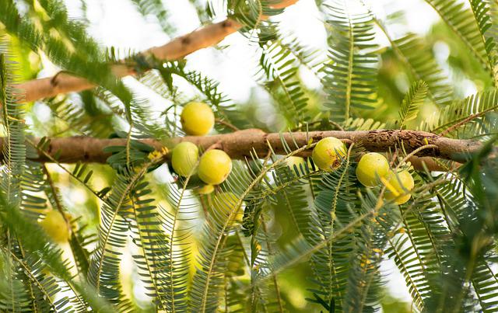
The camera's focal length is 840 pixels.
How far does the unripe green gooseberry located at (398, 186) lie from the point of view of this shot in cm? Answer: Around 58 cm
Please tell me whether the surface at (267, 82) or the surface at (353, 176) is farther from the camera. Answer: The surface at (267, 82)
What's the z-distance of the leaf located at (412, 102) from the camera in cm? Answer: Around 65 cm
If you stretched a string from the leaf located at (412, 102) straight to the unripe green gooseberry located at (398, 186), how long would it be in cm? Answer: Around 10 cm
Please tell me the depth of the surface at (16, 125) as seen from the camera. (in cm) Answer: Around 61 cm
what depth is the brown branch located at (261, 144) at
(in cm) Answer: Around 69 cm
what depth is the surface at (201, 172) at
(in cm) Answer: Around 67 cm
